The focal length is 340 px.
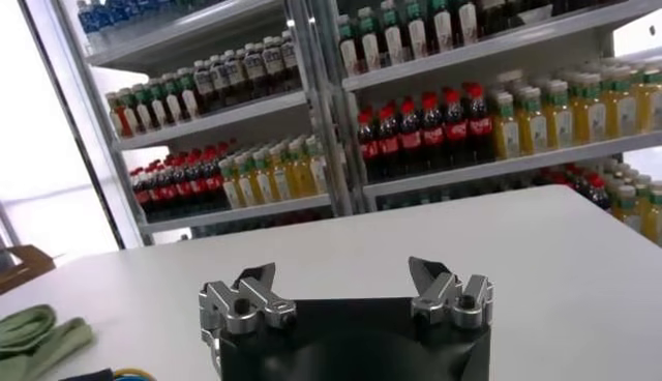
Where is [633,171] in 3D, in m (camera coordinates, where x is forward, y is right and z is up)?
(1.070, 0.941, 0.073)

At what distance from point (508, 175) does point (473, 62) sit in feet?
1.44

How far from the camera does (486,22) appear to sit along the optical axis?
3.305ft

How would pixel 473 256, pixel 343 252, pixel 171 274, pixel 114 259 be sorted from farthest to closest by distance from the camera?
1. pixel 114 259
2. pixel 171 274
3. pixel 343 252
4. pixel 473 256

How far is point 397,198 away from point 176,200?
88.9 cm

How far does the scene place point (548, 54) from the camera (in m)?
1.24

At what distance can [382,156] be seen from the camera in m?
1.15

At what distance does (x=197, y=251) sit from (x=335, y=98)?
2.159ft

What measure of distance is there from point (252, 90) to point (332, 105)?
36.0cm

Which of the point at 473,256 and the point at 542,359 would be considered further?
the point at 473,256

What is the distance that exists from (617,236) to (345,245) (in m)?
0.37

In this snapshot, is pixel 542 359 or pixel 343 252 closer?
pixel 542 359

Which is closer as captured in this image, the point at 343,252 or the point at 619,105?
the point at 343,252

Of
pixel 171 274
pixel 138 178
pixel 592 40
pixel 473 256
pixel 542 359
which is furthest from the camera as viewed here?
pixel 138 178

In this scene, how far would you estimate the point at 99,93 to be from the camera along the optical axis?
82.23 inches

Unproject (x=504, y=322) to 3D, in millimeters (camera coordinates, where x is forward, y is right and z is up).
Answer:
(332, 165, -124)

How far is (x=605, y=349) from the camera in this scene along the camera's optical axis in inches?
10.96

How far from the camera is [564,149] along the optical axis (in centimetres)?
98.7

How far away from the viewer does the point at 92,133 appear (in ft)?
7.09

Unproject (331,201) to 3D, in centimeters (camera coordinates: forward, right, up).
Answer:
(110.0, -1.0, -2.2)

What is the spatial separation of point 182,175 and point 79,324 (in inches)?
36.00

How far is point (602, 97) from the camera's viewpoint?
3.147 ft

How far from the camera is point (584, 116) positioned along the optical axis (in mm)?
969
